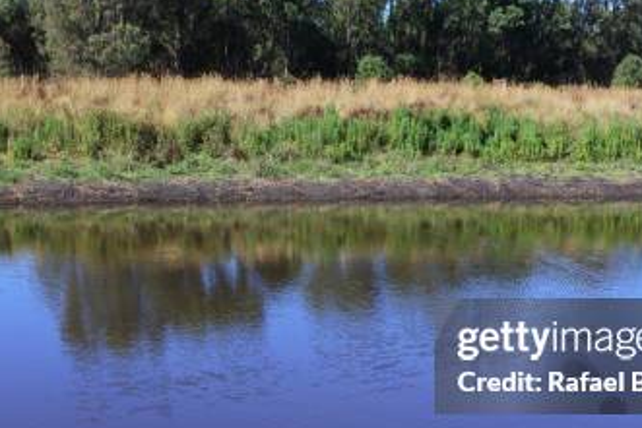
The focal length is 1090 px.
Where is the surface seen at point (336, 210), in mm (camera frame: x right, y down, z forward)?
(294, -73, 20610)

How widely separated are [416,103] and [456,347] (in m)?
17.1

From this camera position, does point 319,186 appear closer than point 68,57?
Yes

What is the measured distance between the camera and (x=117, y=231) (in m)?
17.8

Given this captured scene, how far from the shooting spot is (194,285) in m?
13.1

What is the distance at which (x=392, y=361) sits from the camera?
9.60 metres

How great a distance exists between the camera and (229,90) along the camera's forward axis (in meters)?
26.8

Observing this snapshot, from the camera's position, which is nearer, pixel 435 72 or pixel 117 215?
pixel 117 215

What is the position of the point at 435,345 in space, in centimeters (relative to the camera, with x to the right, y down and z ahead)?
(106, 123, 1013)

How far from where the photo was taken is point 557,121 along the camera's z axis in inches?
1050

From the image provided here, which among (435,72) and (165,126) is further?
(435,72)

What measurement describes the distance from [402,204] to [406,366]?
39.9 feet

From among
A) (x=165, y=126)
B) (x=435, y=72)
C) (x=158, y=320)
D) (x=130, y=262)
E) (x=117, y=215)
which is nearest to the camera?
(x=158, y=320)

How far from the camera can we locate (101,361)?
970cm

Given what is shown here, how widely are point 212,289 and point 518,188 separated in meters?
11.3

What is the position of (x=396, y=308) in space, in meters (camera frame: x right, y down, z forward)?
(0.81, 1.01, 11.61)

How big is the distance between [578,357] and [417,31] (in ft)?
151

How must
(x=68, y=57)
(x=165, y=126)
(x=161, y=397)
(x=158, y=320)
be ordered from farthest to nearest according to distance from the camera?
(x=68, y=57) > (x=165, y=126) > (x=158, y=320) > (x=161, y=397)

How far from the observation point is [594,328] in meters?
10.4

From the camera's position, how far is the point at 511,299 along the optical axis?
12.0 meters

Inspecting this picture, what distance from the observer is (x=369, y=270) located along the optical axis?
14.1 meters

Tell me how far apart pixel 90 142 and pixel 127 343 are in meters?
14.0

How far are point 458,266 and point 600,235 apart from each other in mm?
4173
